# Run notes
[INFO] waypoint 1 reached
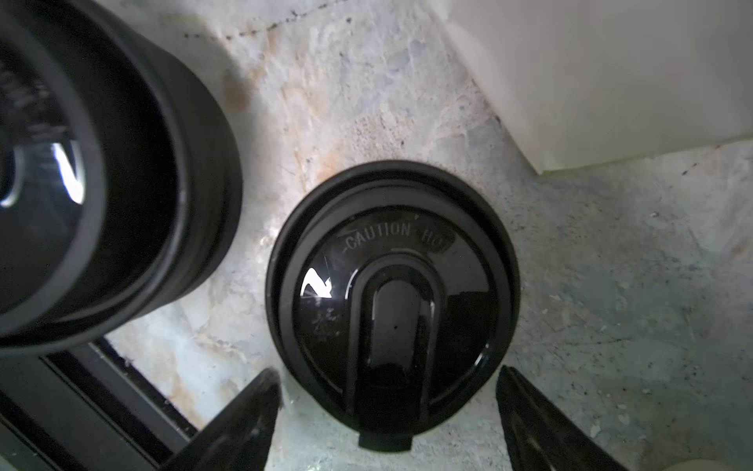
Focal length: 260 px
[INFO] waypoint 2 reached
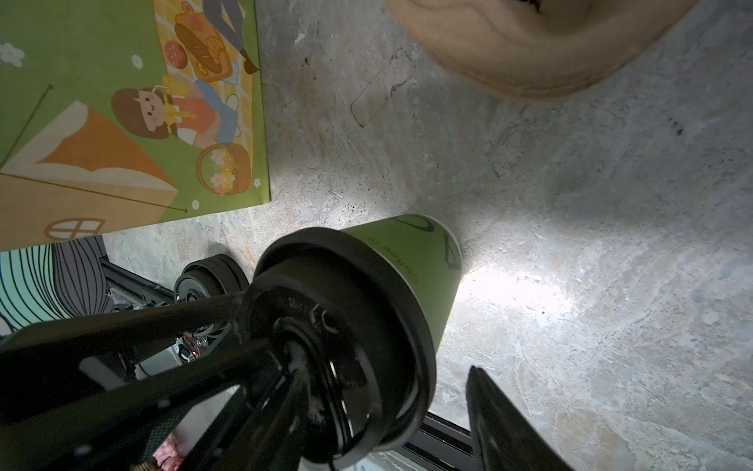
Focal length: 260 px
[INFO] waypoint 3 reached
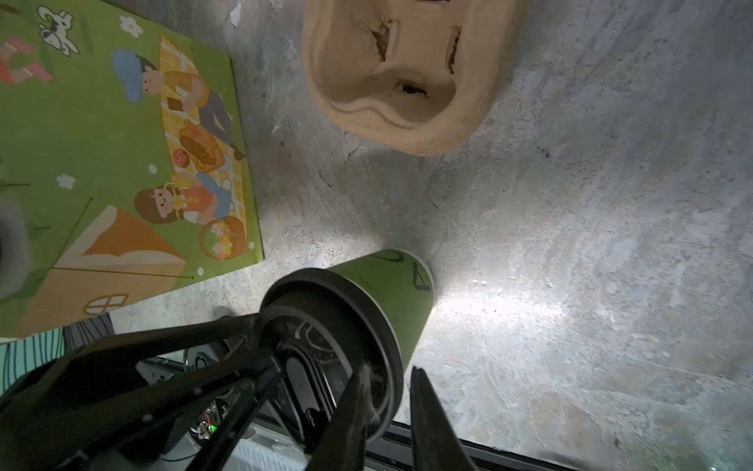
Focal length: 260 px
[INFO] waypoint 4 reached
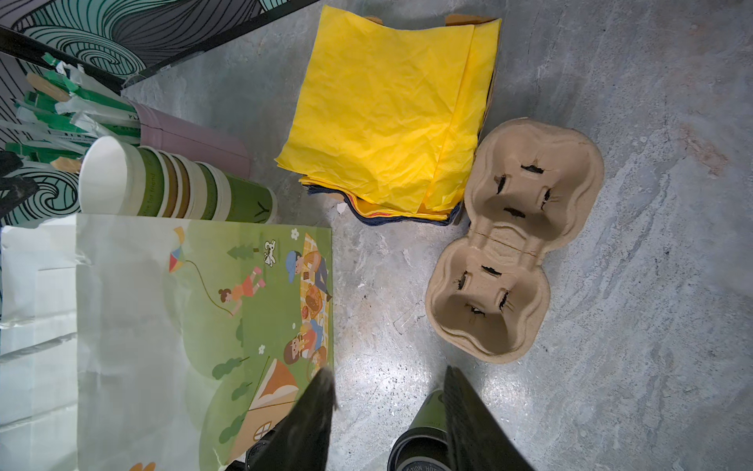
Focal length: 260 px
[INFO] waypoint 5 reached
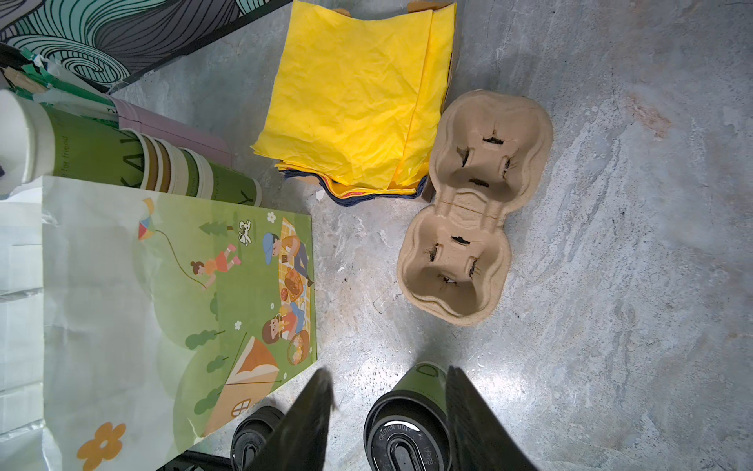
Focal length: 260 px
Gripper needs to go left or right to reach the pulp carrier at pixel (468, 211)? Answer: right
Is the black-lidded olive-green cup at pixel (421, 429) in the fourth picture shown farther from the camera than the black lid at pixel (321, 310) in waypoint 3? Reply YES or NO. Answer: YES.
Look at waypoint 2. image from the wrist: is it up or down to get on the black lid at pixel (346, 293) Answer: up
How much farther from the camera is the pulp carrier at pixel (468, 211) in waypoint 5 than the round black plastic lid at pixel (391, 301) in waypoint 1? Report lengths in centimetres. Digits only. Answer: 18
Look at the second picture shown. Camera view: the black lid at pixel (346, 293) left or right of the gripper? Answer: left
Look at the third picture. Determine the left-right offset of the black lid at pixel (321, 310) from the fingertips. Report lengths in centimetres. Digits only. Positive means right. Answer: -3
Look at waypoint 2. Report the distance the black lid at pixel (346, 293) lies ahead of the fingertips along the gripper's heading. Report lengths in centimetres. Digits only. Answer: 1
